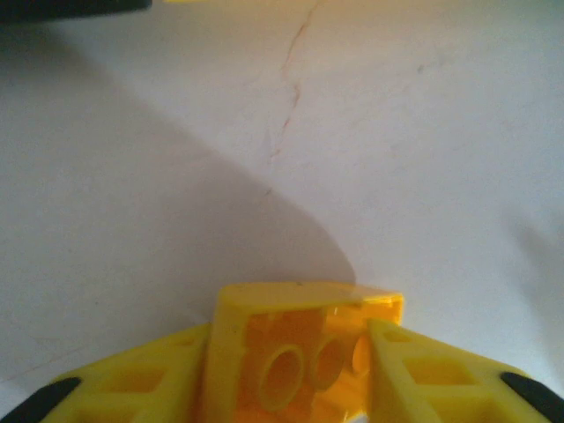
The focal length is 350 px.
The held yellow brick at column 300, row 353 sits 8 centimeters from the camera.
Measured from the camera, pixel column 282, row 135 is 10 centimeters away.
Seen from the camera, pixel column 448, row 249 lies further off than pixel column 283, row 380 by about 4 centimeters.
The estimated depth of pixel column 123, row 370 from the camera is 7 centimeters.
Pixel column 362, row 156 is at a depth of 11 centimeters.
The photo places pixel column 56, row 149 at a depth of 9 centimeters.
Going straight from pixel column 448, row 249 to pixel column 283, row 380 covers 7 centimeters.
